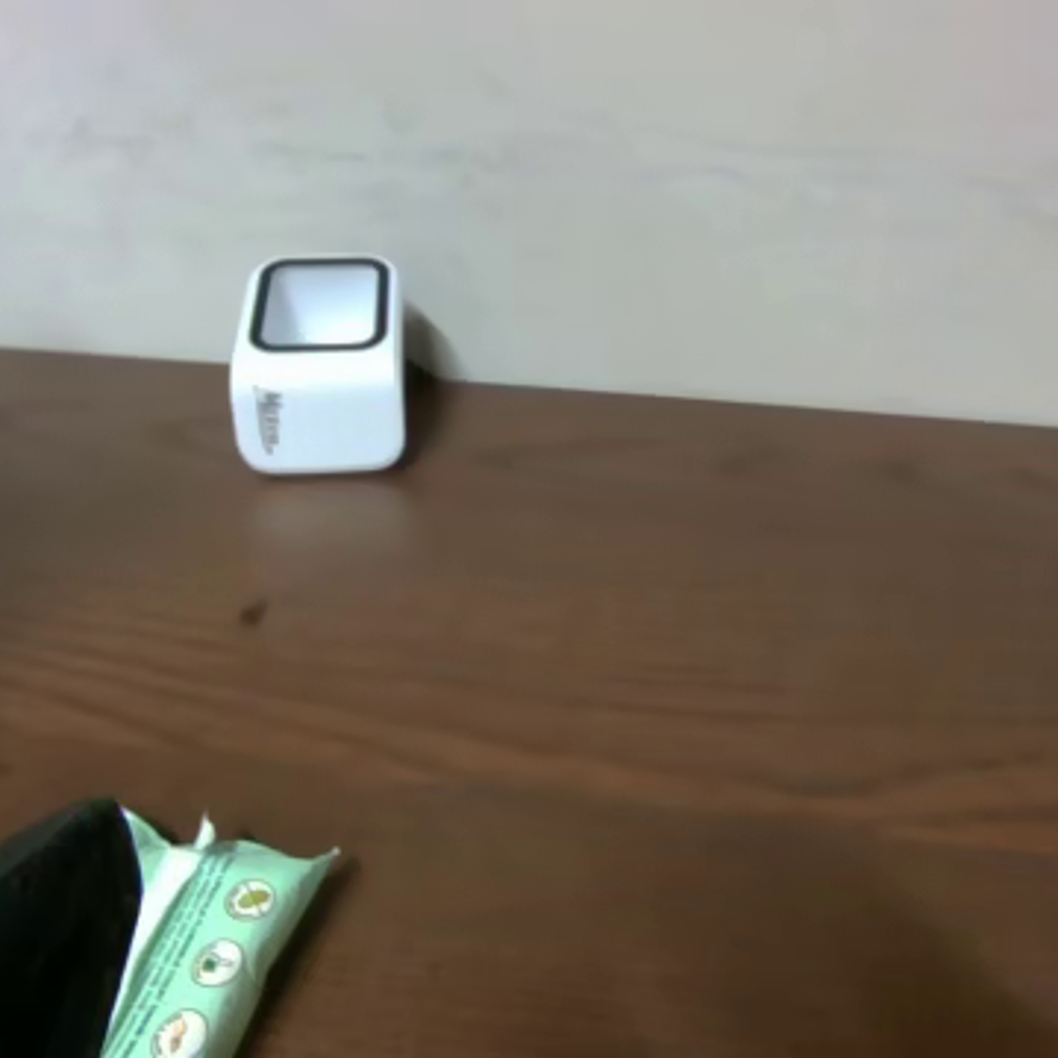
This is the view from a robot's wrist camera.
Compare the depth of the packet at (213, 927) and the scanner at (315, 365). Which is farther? The scanner is farther.
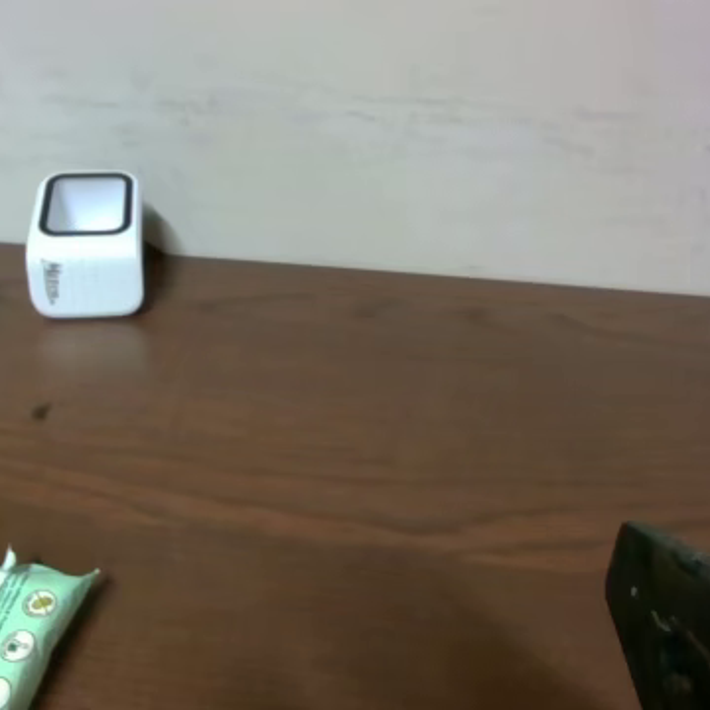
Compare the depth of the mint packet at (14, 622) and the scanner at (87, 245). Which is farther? The scanner is farther.
